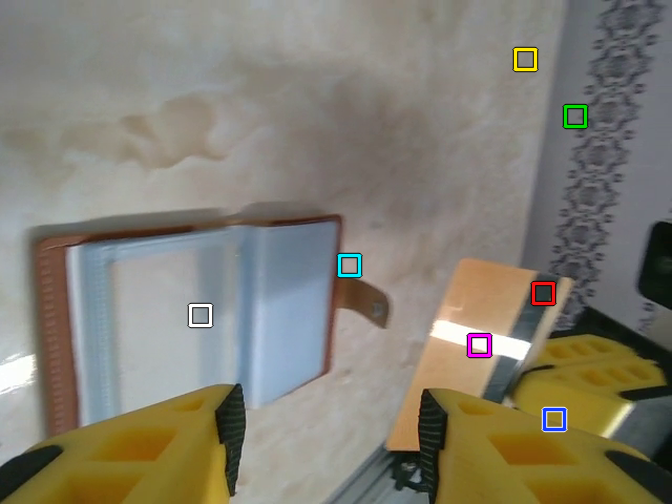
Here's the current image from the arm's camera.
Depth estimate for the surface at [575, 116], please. 59.8 centimetres.
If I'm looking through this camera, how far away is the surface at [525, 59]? 46.8 centimetres.
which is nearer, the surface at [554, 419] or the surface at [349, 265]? The surface at [554, 419].
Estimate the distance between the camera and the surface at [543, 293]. 15.4 centimetres.
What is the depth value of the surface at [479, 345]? 15.5 centimetres.
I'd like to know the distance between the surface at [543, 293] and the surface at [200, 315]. 13.8 centimetres.
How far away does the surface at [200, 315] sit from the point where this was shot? 17.6 centimetres.
